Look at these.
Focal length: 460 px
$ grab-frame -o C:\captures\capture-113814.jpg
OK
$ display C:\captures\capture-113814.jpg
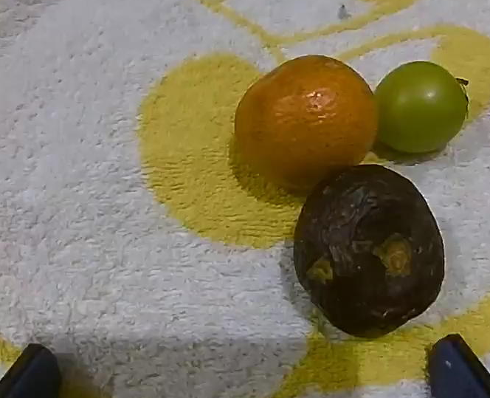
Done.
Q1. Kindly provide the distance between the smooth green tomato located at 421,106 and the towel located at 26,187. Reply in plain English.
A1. That's roughly 4.9 inches.

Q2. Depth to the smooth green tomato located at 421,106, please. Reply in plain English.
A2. 4.9 inches or so.

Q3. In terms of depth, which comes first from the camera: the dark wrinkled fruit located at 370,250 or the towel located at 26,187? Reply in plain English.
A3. The dark wrinkled fruit is nearer the lens.

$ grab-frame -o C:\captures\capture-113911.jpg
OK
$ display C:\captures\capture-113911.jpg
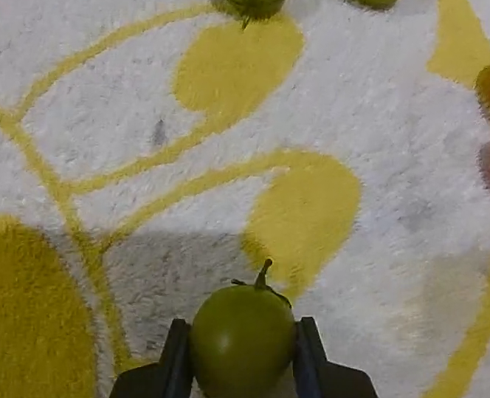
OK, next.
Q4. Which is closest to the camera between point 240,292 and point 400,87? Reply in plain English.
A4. Pretty sure it's point 240,292.

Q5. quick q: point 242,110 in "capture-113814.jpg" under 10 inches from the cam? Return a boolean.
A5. True

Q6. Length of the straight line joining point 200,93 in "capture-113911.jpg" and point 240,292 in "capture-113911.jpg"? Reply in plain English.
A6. Estimated: 2.9 inches.

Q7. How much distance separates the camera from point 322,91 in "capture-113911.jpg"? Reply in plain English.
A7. Depth: 6.3 inches.

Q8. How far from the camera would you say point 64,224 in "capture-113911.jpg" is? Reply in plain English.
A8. Somewhere near 5.4 inches.

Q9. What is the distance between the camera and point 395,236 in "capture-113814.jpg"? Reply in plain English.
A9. Around 4.0 inches.

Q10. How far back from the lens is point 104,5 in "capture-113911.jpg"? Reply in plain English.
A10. Looks like 6.4 inches.

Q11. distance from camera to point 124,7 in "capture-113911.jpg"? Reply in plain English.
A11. Close to 6.4 inches.

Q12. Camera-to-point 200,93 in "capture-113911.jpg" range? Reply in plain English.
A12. Somewhere near 6.2 inches.

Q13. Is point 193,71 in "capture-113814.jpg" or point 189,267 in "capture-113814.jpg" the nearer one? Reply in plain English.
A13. It's point 189,267 in "capture-113814.jpg".

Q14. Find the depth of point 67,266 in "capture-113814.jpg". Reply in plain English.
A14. About 4.8 inches from the camera.

